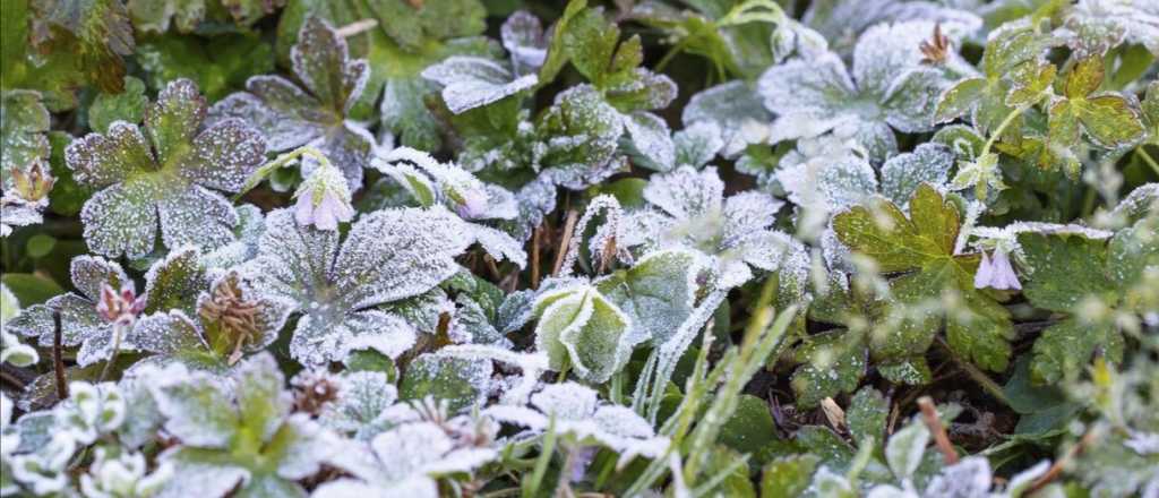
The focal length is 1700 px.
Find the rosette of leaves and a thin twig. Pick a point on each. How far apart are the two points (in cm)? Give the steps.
Rosette of leaves: pixel (354, 276), depth ~ 47.5 cm
Thin twig: pixel (58, 358), depth ~ 44.9 cm
Difference across the image ~ 7.8 cm
Depth difference = 47.5 - 44.9 = 2.6 cm
Distance = sqrt(difference across the image**2 + depth difference**2) = sqrt(7.8**2 + 2.6**2) = 8.2 cm
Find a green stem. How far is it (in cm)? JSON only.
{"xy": [277, 165], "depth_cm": 48.5}
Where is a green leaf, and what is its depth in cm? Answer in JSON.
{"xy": [928, 277], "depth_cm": 47.5}
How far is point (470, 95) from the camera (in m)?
0.526
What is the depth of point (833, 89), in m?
0.550
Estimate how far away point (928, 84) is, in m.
0.532
